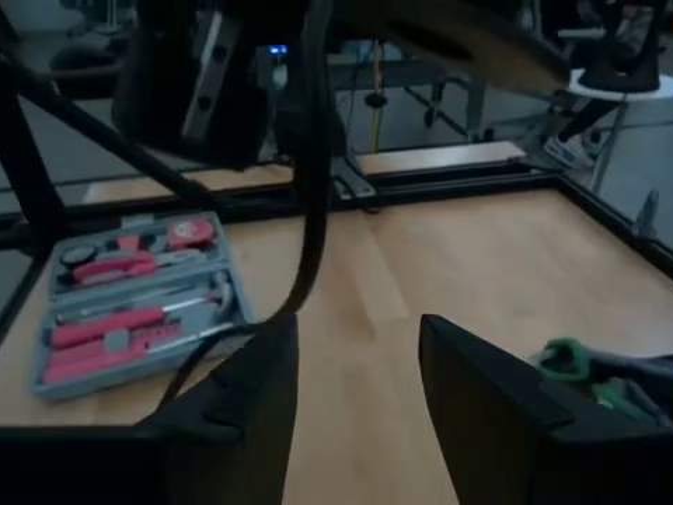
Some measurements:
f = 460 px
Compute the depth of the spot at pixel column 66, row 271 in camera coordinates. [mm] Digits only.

518

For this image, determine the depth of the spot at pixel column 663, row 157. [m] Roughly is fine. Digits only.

2.79

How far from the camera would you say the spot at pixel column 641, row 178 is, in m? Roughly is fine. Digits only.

2.58

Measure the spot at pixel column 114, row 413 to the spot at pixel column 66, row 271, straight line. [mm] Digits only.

221

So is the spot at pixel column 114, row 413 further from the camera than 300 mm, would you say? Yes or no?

yes

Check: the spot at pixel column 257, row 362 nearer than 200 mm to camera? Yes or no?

yes

